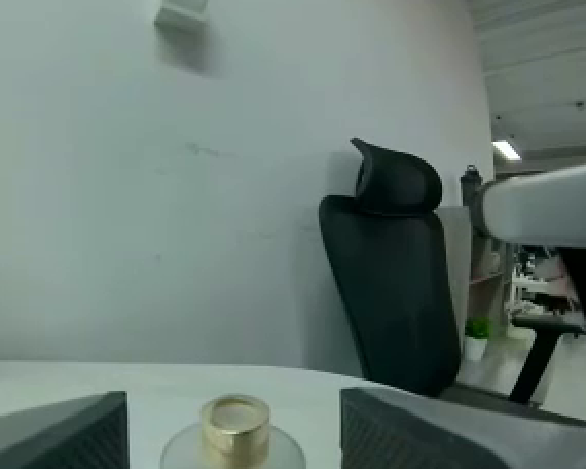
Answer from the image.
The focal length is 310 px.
[INFO] depth to the gold cap at column 237, row 435: 10.6 cm.
[INFO] point column 459, row 229 range from camera: 104.3 cm.
[INFO] point column 288, row 346 z distance from camera: 62.9 cm.
[INFO] farther from viewpoint point column 251, row 175 vs point column 122, row 313: Point column 251, row 175.
[INFO] distance the gold cap at column 237, row 435 to point column 459, row 229: 111.8 cm.
[INFO] depth to point column 223, row 254: 52.6 cm.
